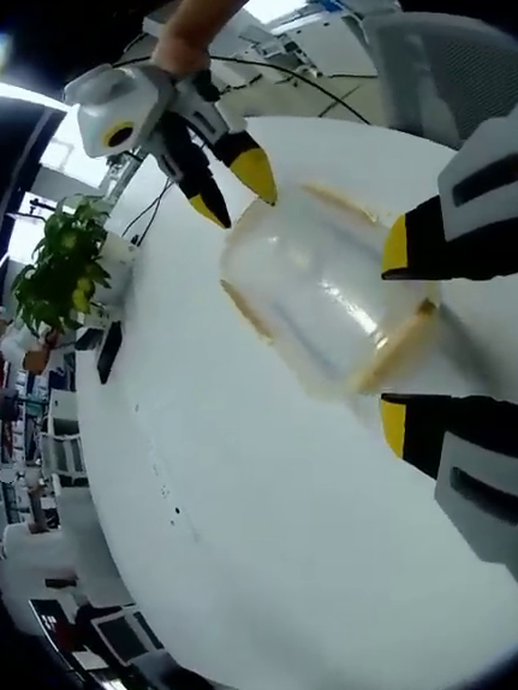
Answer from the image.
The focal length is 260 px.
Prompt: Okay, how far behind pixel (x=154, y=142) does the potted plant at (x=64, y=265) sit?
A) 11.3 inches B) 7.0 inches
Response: A

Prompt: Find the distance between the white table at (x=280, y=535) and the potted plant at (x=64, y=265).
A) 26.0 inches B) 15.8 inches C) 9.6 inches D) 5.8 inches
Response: A

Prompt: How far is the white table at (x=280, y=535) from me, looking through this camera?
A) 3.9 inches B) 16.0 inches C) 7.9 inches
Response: C

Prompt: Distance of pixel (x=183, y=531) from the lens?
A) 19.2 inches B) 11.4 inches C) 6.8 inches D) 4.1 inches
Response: B

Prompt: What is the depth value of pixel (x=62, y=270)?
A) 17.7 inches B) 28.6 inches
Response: A

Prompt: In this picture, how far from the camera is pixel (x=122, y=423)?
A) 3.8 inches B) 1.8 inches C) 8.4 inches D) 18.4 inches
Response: D

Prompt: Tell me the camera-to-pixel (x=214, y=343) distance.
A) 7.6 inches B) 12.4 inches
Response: B

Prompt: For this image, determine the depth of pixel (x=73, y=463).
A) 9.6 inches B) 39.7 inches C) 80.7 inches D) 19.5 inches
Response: C

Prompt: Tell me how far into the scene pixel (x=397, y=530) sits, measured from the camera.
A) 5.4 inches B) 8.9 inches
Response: A

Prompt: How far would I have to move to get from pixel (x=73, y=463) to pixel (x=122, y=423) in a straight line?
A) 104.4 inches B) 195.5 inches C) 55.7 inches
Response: A

